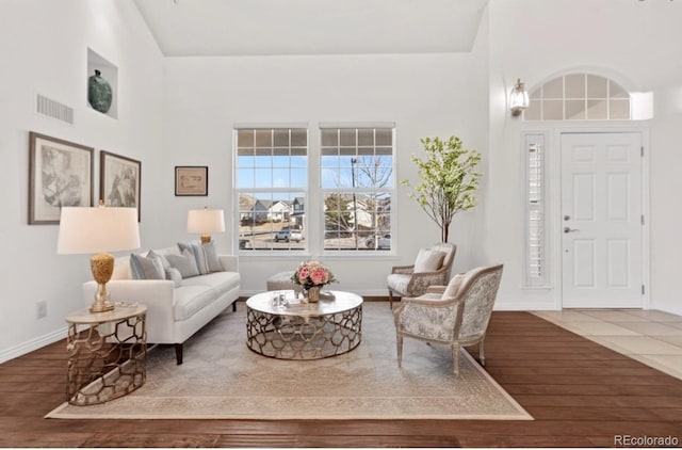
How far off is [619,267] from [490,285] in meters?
2.86

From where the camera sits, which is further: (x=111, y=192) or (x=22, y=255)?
(x=111, y=192)

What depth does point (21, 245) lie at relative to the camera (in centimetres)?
288

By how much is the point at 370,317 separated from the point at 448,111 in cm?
321

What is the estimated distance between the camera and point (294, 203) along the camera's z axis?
516 centimetres

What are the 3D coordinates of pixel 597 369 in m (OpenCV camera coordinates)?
(1.95, 1.10, 2.54)

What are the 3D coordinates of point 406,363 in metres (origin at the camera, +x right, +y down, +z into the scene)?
(0.52, 1.10, 2.66)

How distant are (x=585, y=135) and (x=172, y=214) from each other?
5762 mm

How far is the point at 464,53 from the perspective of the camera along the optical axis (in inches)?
193

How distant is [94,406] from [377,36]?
5.02 metres

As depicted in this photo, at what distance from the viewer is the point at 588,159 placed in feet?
13.6

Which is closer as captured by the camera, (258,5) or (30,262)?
(30,262)

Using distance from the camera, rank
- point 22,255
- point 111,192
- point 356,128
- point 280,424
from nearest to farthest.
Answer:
point 280,424 < point 22,255 < point 111,192 < point 356,128

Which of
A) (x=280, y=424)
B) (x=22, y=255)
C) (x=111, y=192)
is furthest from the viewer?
(x=111, y=192)

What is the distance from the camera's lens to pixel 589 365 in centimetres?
261

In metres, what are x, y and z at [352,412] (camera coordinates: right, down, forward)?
(0.07, 1.11, 1.97)

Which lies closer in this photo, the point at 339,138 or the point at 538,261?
the point at 538,261

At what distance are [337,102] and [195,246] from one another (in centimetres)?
288

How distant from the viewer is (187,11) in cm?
441

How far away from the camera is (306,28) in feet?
15.0

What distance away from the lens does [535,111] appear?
13.9 feet

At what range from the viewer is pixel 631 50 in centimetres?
412

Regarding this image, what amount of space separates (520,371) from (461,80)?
13.3ft
